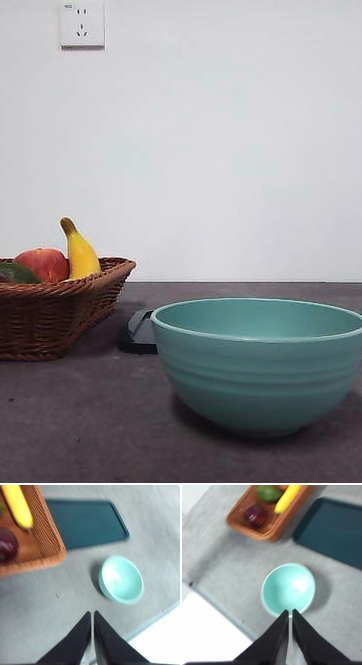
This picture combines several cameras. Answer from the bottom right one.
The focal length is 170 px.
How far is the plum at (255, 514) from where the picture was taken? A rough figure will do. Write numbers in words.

Forty-nine centimetres.

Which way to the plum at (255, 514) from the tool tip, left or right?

Left.

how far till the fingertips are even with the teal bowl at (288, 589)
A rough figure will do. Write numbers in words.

Twenty-seven centimetres.

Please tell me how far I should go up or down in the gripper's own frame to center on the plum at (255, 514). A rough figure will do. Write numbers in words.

Six centimetres up.

